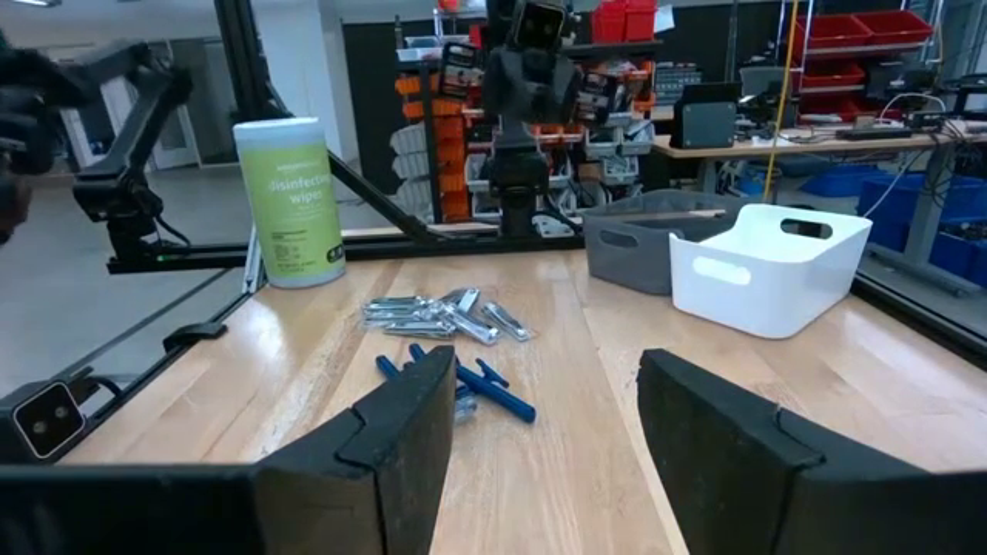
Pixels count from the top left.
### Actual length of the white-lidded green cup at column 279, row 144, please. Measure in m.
That's around 0.208 m.

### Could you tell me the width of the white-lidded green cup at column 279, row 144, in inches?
3.9 in

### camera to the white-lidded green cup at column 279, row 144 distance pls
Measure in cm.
I'd say 58.8 cm.

